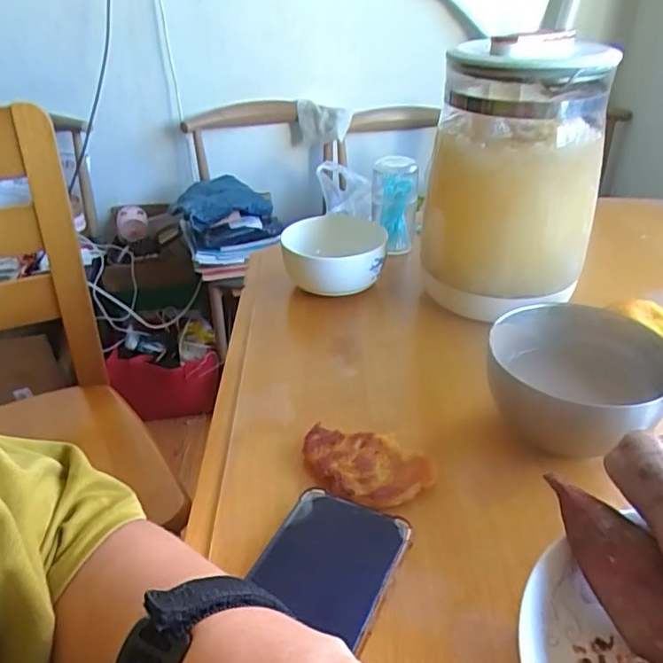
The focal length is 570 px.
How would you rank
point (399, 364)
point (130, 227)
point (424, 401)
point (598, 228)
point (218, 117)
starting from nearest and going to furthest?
1. point (424, 401)
2. point (399, 364)
3. point (598, 228)
4. point (218, 117)
5. point (130, 227)

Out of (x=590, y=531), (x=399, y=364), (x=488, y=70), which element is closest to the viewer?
(x=590, y=531)

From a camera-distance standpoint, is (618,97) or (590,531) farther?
(618,97)

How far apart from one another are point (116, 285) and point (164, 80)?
0.602m

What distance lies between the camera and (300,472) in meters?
0.387

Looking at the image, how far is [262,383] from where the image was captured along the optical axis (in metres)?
0.468

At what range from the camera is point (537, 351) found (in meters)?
0.428

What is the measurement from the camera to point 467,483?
0.375m

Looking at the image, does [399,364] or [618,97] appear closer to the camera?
[399,364]

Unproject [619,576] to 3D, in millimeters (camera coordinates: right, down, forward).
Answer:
(130, 111, 260)

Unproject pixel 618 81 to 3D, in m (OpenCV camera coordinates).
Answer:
(0.851, -0.743, 1.705)

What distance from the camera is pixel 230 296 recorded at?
1.456 m

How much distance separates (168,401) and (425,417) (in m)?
1.246

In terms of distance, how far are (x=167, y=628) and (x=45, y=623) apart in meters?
0.074

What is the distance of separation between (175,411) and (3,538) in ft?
4.578

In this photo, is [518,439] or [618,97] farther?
[618,97]

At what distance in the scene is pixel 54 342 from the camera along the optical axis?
1.463 m

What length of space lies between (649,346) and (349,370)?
223 millimetres

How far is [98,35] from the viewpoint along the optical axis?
152.4 centimetres

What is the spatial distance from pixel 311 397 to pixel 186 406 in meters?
1.184

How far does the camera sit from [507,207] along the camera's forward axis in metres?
0.485

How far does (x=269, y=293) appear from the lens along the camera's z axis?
0.600m

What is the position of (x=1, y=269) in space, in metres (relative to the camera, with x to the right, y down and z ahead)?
(-0.797, -0.149, 1.386)
